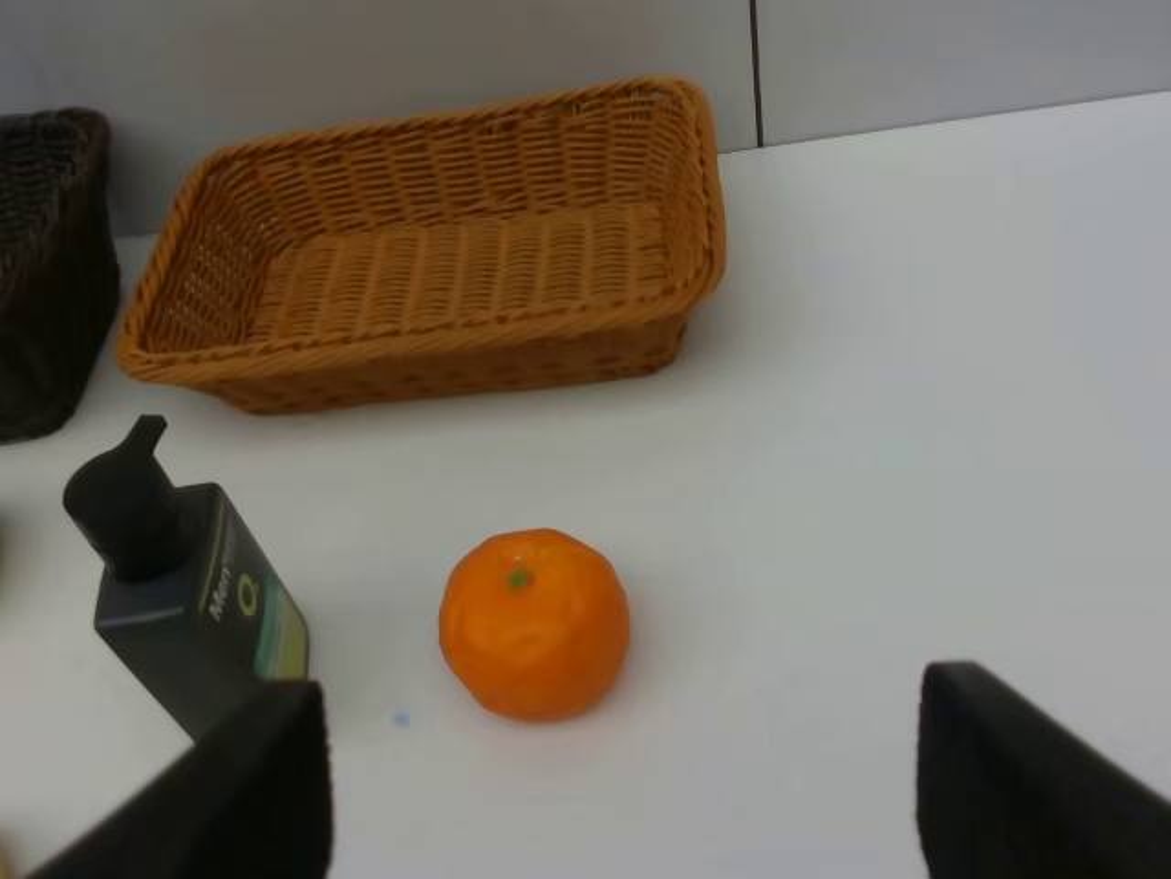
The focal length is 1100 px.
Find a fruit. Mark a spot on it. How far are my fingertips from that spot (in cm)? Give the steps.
Where the fingertips would meet: at (627, 732), depth ≈ 12.0 cm
Fruit: at (535, 618), depth ≈ 39.1 cm
Ahead = object depth − fingertip depth = 39.1 − 12.0 = 27.1 cm
Right of the fingertips ≈ -2.2 cm
Down from the fingertips ≈ 2.9 cm
Distance = √(ahead² + right² + down²) = √(27.1² + (-2.2)² + 2.9²) = 27.3 cm
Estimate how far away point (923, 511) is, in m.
0.463
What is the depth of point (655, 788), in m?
0.399
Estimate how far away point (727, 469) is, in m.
0.494
